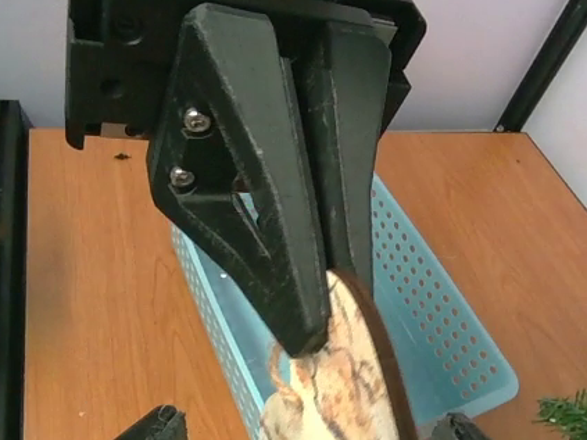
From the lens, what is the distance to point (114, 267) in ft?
1.695

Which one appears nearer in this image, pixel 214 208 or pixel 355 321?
pixel 355 321

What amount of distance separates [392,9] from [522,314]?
0.505 metres

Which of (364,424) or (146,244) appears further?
(146,244)

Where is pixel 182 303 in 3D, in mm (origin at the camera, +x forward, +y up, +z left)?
(506, -78, 103)

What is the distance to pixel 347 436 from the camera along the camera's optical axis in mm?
106

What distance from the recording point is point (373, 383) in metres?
0.099

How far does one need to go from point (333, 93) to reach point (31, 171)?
52.6 cm

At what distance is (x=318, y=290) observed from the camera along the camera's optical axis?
113mm

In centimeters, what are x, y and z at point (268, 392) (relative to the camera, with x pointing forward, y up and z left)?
(45.9, -14.7, 2.1)

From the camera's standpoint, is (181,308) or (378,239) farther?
(378,239)

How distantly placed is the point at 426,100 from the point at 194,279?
51.7 centimetres

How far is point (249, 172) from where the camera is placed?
123mm

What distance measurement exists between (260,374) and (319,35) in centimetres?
37.6

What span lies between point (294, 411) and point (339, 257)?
0.038 metres

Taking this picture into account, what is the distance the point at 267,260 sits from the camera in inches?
5.30

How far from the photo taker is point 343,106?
0.131 meters

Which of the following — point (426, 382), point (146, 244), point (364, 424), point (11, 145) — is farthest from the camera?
point (11, 145)

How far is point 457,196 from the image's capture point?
69.9 cm

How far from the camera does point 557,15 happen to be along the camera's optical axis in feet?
2.536

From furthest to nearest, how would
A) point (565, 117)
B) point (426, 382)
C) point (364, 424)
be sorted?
point (565, 117) > point (426, 382) > point (364, 424)

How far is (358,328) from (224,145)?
0.216 ft

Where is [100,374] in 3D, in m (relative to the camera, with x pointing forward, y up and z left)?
(0.444, -0.127, 0.159)
